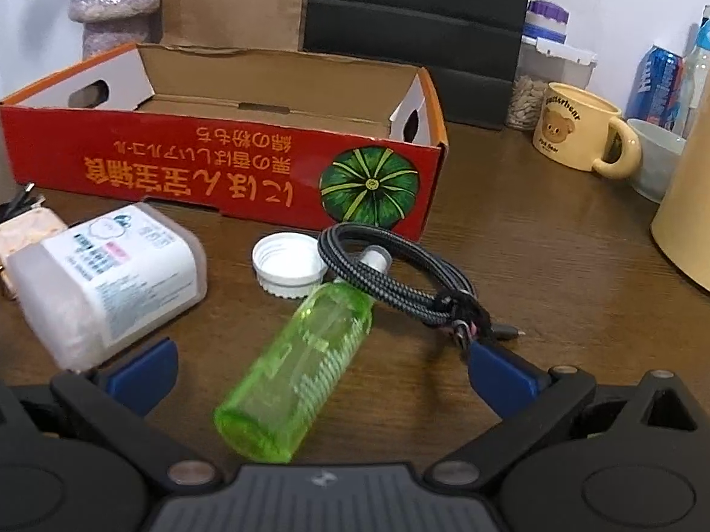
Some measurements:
Input: Moving the yellow mug horizontally to reach the white cap at (x=289, y=266): right or left?
(1) right (2) left
Output: (2) left
Input: Which way must the red cardboard box at (x=306, y=141) move to reach the yellow mug, left or right?
(1) left (2) right
Output: (2) right
Input: To bring the green bottle over to the red cardboard box at (x=306, y=141), does the robot need to move it down or up in the image?
(1) down (2) up
Output: (2) up
Input: Choose right or left: where is the green bottle relative to the yellow mug in the photo?
(1) left (2) right
Output: (1) left
Input: Is the green bottle narrow enough for fingers limited to a 50 mm opening?
(1) Yes (2) No
Output: (1) Yes
